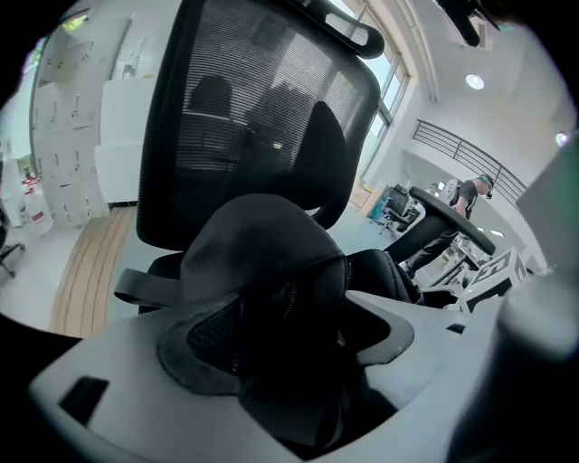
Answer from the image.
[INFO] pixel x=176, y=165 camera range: 0.153 m
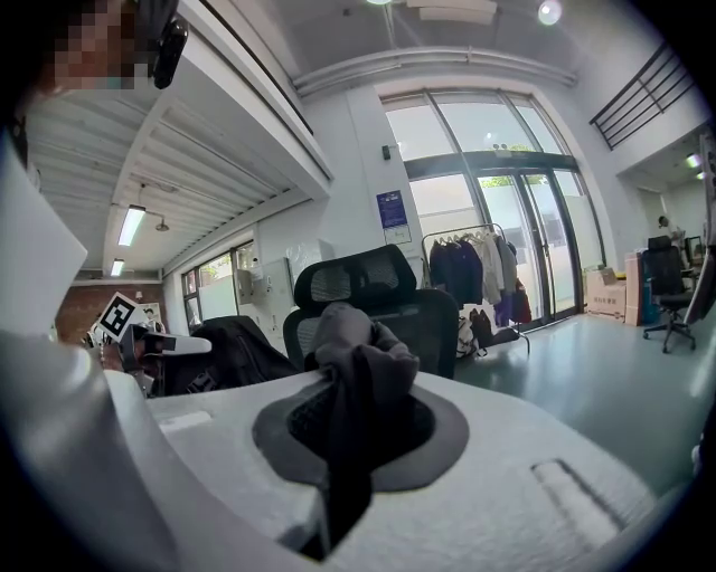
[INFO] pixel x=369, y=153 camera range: 2.005 m
